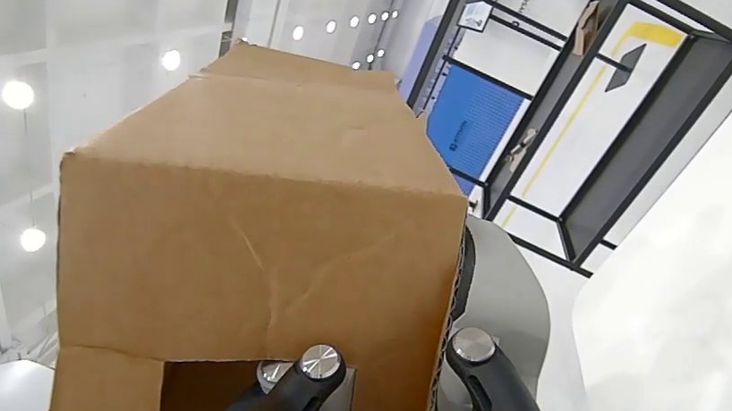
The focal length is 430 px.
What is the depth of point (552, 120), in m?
1.19
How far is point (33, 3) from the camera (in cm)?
291.0
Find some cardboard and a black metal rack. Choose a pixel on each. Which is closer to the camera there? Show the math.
Cardboard: at (274, 208), depth ≈ 9.8 cm
Black metal rack: at (711, 51), depth ≈ 114.3 cm
Compare the depths: 9.8 < 114.3
Closer to the camera: cardboard
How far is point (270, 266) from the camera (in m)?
0.10
